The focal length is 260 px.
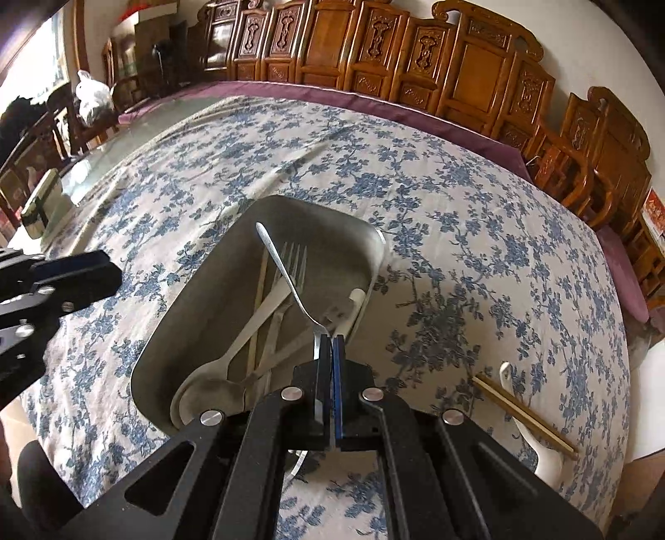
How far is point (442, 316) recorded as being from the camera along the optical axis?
229 millimetres

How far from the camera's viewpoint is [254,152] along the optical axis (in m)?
0.361

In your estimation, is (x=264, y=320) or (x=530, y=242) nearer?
(x=264, y=320)

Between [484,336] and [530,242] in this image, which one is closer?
[484,336]

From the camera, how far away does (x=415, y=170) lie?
36.7cm

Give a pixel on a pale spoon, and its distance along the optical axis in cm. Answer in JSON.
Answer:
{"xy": [216, 386], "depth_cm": 16.8}

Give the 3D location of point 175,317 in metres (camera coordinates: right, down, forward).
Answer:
(-0.111, 0.026, 0.157)

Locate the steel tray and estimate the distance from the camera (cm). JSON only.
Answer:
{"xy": [376, 249], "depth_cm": 20.6}

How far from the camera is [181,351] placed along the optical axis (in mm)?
170

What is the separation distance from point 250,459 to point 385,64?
1.283 m

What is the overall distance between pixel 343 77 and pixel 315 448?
1.320m

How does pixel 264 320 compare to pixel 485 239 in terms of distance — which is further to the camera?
pixel 485 239

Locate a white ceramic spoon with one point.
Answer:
(545, 453)

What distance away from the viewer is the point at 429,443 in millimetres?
62

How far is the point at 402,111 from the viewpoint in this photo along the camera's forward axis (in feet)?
2.729

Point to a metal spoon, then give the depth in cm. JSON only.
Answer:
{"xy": [287, 274], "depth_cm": 22.4}

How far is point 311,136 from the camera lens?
1.322ft

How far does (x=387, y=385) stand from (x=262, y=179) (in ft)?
0.950

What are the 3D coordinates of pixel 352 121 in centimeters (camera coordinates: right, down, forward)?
(4.4, -33.2, 46.0)

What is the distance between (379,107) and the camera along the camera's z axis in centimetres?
82.5

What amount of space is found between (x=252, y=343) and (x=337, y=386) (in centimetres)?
12.9
